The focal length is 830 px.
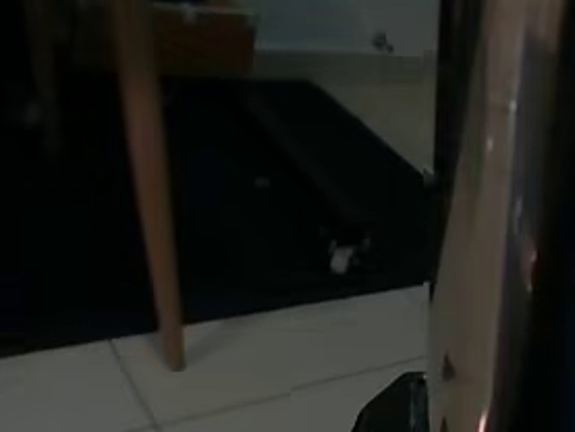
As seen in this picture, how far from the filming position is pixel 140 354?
43.81 inches

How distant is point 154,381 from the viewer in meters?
1.075

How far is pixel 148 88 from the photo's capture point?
3.146ft

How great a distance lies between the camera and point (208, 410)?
1045 millimetres

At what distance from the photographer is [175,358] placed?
42.77 inches
